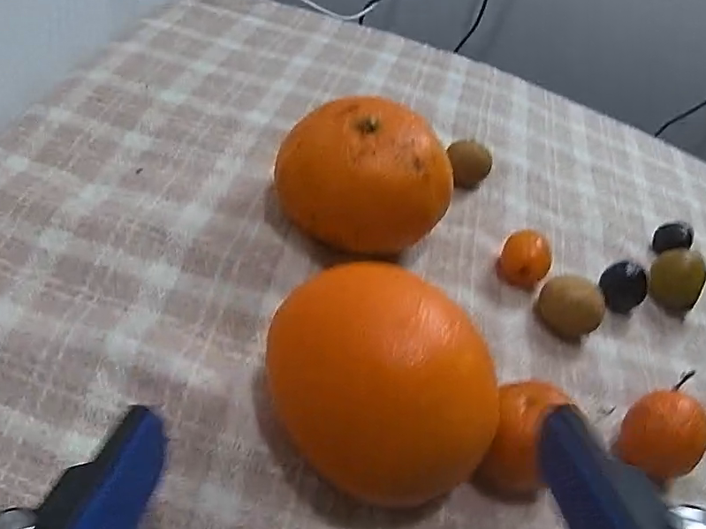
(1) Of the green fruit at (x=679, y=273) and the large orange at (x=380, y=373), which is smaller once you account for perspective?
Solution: The green fruit.
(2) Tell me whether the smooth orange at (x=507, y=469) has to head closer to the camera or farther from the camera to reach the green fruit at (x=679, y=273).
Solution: Farther.
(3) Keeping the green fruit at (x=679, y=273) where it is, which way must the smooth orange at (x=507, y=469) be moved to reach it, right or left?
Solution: Right.
